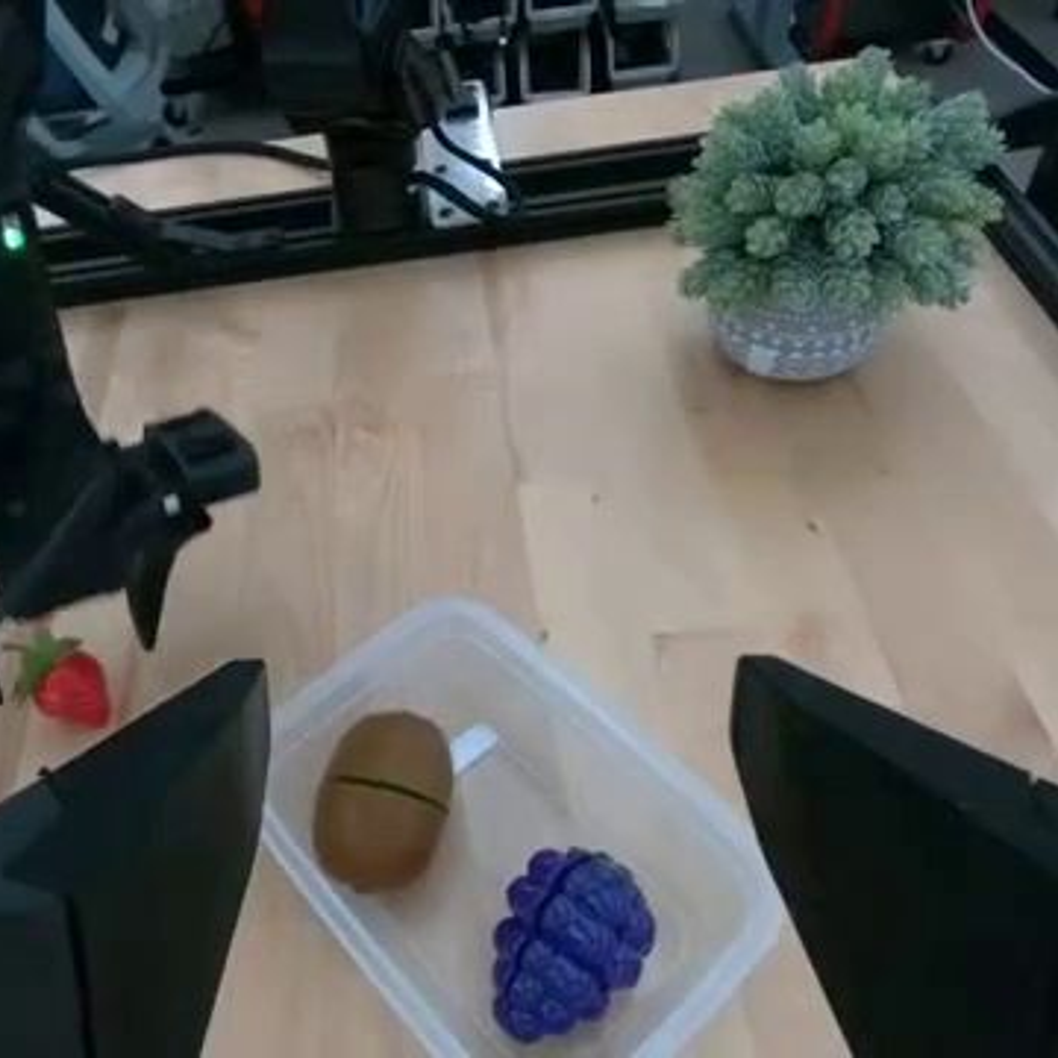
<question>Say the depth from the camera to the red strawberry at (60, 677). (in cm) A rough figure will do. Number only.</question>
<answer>41</answer>
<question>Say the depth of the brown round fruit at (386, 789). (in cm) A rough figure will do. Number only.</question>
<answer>34</answer>
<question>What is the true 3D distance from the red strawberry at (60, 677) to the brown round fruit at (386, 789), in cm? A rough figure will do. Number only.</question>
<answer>16</answer>
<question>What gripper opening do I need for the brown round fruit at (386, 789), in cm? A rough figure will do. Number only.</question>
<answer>5</answer>
